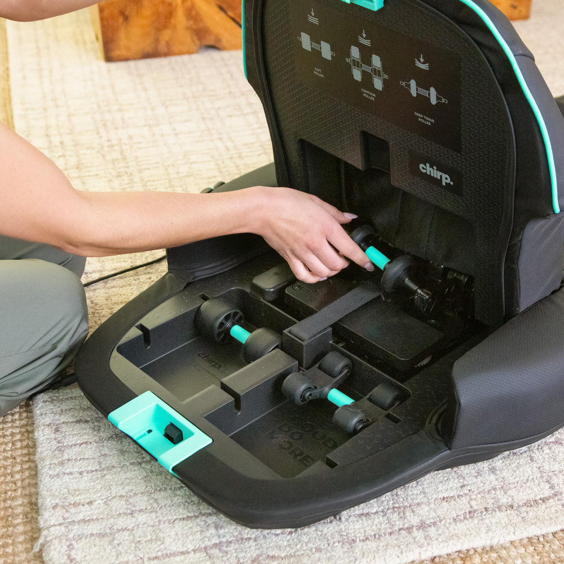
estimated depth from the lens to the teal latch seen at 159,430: 1.15 m
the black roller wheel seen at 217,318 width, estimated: 0.05 m
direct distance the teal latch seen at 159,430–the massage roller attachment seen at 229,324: 0.17 m
